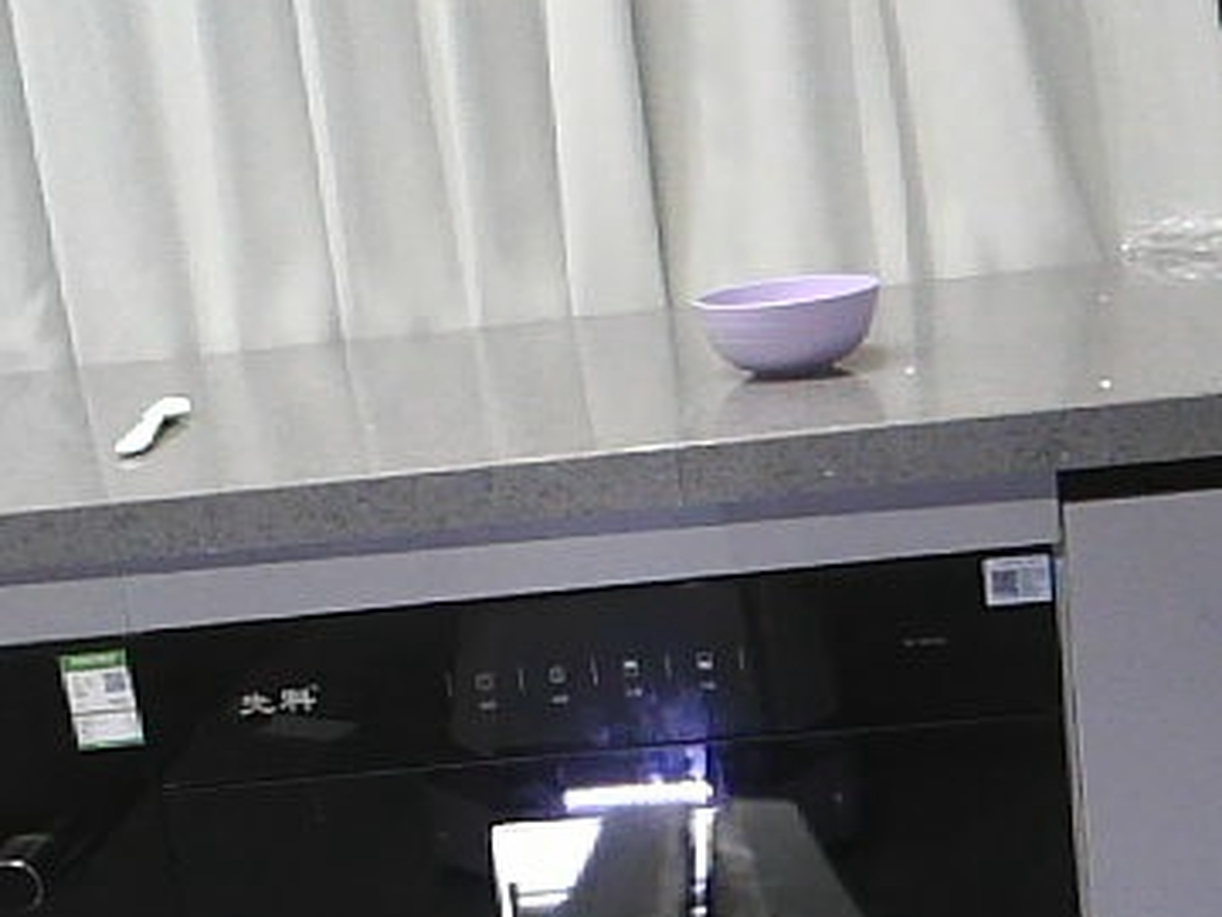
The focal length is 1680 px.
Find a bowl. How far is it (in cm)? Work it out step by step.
Location: (785, 324)
Endpoints: (704, 326), (867, 326)
Size in pixels = 867 - 704 = 163 px
Physical size ≈ 11.2 cm
Depth = focal length * physical size / size in pixels = 1680 * 11.2 / 163 = 115.4 cm
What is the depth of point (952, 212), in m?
1.56
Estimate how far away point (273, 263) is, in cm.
166.0
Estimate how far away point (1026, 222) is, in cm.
155.0
